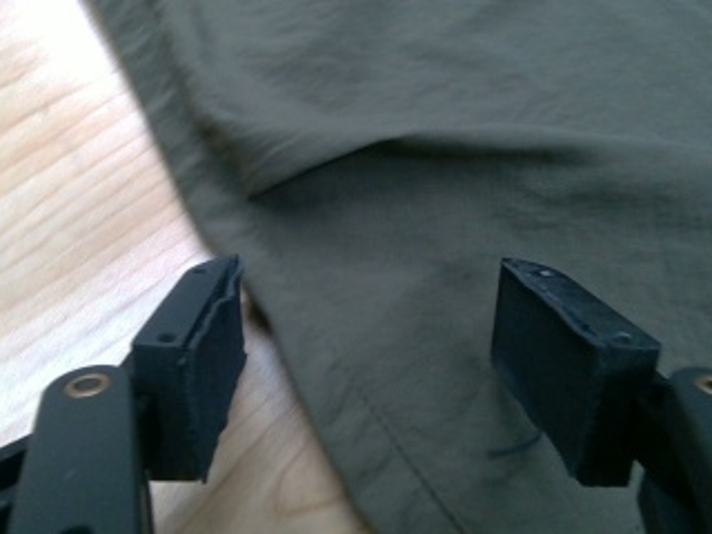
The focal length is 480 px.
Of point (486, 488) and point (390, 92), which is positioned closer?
point (486, 488)

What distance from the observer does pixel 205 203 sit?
0.350ft

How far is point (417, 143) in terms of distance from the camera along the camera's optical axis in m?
0.120

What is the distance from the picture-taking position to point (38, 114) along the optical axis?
0.418 ft

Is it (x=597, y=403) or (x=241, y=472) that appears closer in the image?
(x=597, y=403)

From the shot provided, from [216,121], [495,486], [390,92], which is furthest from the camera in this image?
[390,92]

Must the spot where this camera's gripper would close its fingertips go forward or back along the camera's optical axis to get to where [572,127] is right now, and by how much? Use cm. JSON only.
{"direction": "forward", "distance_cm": 2.7}

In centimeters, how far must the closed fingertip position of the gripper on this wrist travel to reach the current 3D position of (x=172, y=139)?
6.1

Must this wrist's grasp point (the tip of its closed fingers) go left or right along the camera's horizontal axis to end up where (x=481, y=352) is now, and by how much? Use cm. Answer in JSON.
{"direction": "right", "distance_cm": 2.3}

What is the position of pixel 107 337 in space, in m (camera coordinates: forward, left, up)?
(0.107, 0.057, -0.016)

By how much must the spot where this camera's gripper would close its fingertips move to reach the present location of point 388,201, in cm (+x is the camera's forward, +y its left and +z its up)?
(0.2, -0.5, 2.3)

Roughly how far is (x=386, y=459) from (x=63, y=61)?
140 mm

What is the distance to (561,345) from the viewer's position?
7.7 centimetres

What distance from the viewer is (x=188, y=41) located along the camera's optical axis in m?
0.127

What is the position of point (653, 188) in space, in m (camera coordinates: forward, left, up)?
(0.127, -0.075, 0.020)

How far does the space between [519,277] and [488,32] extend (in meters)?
0.107

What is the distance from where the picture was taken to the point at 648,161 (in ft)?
0.425

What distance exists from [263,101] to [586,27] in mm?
119

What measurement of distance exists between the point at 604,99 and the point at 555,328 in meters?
0.107

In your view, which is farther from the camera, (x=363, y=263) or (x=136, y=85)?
(x=136, y=85)

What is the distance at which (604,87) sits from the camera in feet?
0.512

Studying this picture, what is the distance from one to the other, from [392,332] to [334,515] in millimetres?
35

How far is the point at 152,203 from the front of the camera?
0.391 ft

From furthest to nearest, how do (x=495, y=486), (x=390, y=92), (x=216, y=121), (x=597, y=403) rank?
1. (x=390, y=92)
2. (x=216, y=121)
3. (x=495, y=486)
4. (x=597, y=403)

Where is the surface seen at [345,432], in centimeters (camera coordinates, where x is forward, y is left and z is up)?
(9.1, 0.2, -3.1)

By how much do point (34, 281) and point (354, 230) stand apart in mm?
77

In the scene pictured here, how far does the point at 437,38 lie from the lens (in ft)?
0.496
